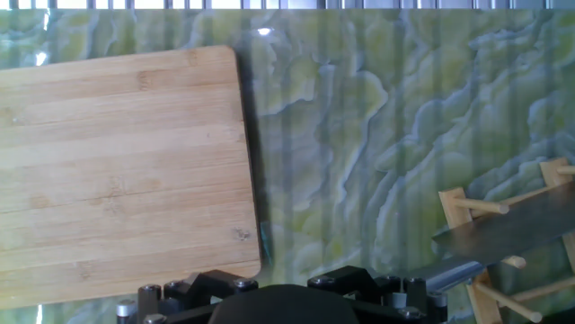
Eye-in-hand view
What depth would a depth sensor at the camera report for the point at (410,117)? Measure in centimetres.
The point at (410,117) sits about 42.5 centimeters away.
dist the point at (34,297) to the point at (207,152)? Measure in centimetres.
Best guess: 22.3 centimeters.
What depth does the camera see the point at (207,152) at? Measure in centimetres.
40.6 centimeters, roughly.
How far from the camera would you say the point at (4,118) is? Measure in centimetres.
Looks like 40.1 centimeters.
Find the depth of the point at (89,138). Measure in centimetres.
It's about 40.3 centimeters away.
Compute the norm of the vector from the point at (4,118) to the point at (137,81). Measure in centimetres.
Roughly 13.6 centimeters.
Please report the distance between the lens and the point at (137,81). Measure in centimetres.
That's 40.4 centimeters.
